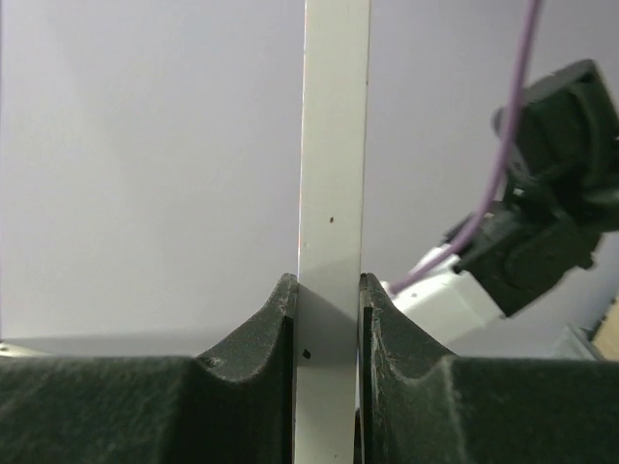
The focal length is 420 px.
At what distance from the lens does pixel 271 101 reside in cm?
57.2

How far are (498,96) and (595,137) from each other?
0.318 m

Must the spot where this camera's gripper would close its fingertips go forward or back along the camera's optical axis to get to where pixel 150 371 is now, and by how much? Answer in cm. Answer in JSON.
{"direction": "back", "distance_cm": 11.6}

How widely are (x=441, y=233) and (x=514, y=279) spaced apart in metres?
0.336

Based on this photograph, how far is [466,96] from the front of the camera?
54.3cm

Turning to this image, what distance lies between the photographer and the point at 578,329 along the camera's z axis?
639mm

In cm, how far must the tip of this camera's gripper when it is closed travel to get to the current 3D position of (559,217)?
19.9

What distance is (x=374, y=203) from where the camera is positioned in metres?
0.607

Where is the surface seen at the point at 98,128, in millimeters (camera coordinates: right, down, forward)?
(-298, -147, 612)

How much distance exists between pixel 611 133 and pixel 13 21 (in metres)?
0.696

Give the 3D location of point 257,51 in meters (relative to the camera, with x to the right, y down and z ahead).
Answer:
(-0.066, -0.234, 0.552)

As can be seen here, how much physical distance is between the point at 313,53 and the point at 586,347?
674mm

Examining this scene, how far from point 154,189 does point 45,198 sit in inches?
6.84

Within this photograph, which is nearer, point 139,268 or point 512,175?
point 512,175

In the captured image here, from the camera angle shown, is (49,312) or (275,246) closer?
(275,246)

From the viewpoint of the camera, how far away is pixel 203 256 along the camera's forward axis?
66.5 cm

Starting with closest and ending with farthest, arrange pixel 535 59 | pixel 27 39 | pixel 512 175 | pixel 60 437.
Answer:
pixel 60 437 → pixel 512 175 → pixel 535 59 → pixel 27 39

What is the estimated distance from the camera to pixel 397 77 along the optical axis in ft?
1.790

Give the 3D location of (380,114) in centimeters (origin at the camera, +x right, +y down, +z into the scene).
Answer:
(9.6, -15.8, 56.4)

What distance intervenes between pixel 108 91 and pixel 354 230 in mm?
579

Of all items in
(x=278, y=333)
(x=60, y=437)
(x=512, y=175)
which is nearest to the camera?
(x=60, y=437)

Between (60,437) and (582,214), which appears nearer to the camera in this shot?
(60,437)

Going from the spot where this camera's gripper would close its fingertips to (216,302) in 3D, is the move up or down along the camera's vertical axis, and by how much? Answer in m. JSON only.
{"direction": "down", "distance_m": 0.097}

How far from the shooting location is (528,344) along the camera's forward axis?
666mm

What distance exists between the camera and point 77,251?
0.687m

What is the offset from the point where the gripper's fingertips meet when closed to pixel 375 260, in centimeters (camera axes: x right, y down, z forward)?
(9.4, 2.6, 49.0)

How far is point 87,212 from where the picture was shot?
660 mm
